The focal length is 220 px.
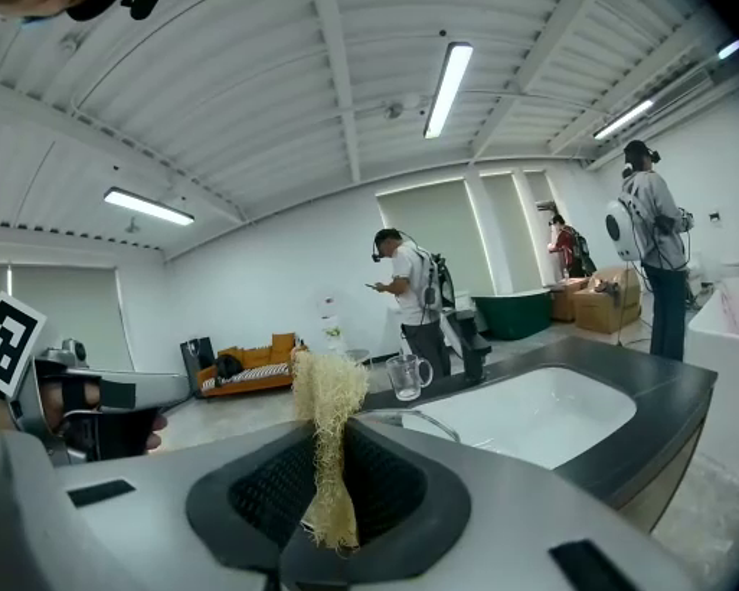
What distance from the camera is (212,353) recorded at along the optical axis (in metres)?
3.138

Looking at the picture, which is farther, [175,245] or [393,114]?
[175,245]

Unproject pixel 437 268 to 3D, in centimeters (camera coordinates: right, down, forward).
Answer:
(47.3, -18.8, 151.9)

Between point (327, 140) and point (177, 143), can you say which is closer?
point (177, 143)

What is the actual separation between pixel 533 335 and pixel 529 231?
1805 mm

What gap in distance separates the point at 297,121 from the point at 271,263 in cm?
203.7

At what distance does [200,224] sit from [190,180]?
1257 millimetres

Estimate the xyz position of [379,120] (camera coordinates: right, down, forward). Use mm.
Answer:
(173, -1972, 2143)

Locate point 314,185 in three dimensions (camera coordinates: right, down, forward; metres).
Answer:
(-0.785, -1.688, 3.073)

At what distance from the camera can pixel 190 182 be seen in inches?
74.84

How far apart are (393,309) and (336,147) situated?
222.4 cm

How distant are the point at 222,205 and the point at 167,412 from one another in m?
3.342

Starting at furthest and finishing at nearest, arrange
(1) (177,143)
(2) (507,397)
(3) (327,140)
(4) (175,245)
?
(4) (175,245) > (3) (327,140) > (1) (177,143) > (2) (507,397)

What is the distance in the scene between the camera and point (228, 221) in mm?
3048

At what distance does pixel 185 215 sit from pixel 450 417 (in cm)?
310.9

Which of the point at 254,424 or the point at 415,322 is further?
the point at 254,424

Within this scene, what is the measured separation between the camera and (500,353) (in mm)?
2416

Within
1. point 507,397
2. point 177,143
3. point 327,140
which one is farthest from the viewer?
point 327,140

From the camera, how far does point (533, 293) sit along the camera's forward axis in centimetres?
277.8

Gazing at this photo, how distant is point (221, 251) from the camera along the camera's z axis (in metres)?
3.168

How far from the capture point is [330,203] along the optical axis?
324.0 centimetres

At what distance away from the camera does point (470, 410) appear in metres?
0.450

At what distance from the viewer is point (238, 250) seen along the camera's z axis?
3175 mm
